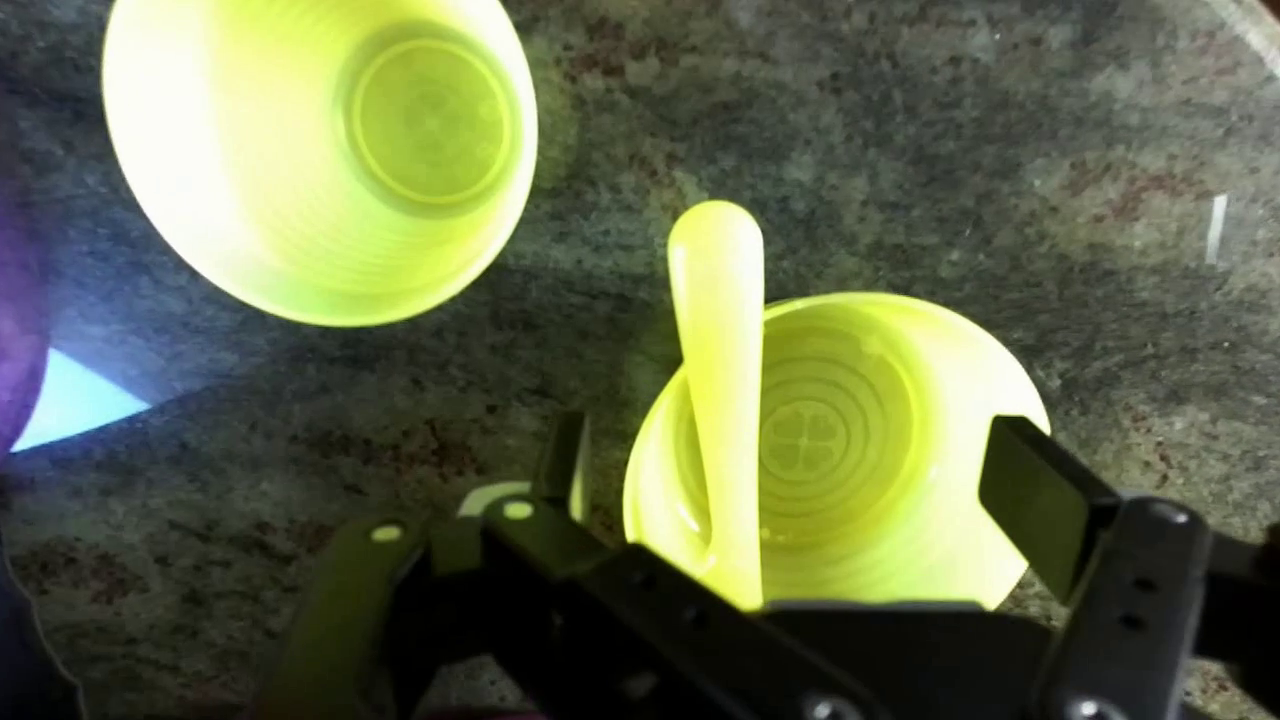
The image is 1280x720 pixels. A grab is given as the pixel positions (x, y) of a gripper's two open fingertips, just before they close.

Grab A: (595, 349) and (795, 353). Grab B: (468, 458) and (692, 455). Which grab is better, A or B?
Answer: A

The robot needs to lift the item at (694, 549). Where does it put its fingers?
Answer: [[591, 387], [778, 377]]

